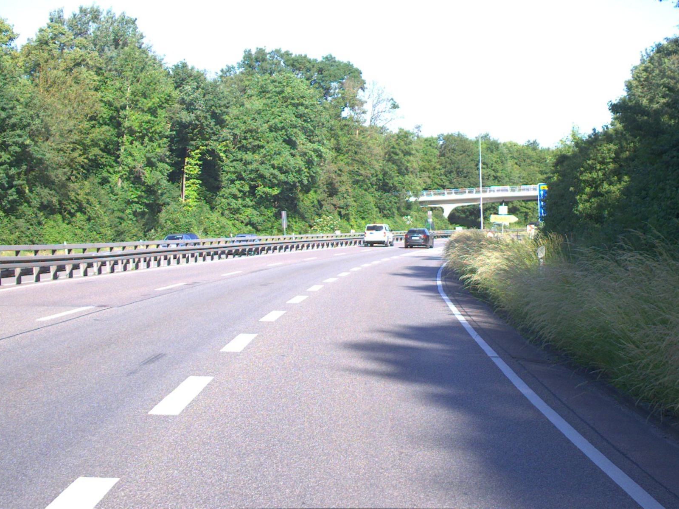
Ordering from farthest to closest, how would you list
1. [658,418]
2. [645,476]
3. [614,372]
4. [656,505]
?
[614,372] → [658,418] → [645,476] → [656,505]

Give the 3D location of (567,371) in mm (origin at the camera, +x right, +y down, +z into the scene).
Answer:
(2578, 1320, 16459)

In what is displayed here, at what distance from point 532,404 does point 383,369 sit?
333cm

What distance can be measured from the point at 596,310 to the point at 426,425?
3337mm

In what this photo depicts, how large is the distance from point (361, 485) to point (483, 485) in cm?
74

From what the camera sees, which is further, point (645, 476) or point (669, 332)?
point (669, 332)

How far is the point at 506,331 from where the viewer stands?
22172 mm

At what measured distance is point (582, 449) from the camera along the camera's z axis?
10369mm

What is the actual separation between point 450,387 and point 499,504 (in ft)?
20.1

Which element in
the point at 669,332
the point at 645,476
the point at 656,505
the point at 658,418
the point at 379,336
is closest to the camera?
the point at 656,505

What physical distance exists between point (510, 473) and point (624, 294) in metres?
3.46

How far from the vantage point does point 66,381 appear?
1454cm

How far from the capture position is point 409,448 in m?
10.3

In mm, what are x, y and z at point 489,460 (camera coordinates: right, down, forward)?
(1022, 1393, 9919)

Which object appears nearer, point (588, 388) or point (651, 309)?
point (651, 309)

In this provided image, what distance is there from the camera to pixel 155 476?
356 inches

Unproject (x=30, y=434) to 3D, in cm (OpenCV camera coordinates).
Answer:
(-231, 134, 1089)

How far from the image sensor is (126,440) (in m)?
10.6

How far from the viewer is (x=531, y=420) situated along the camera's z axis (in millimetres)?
11918

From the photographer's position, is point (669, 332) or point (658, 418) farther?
point (658, 418)

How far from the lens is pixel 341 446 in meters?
10.4

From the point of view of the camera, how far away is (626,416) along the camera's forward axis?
41.0 feet

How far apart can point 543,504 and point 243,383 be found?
652 cm
